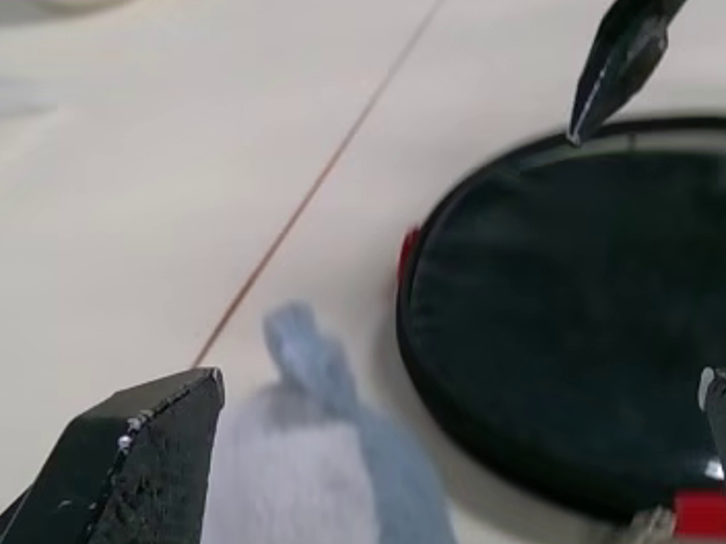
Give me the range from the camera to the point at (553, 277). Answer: 28.6 centimeters
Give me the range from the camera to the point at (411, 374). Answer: 26.3 centimeters
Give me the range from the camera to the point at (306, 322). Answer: 18.6 centimeters
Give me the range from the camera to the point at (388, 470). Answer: 16.9 centimeters
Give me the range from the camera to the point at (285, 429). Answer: 17.2 centimeters
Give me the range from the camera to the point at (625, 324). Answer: 26.5 centimeters
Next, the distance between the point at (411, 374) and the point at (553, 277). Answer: 6.5 centimeters
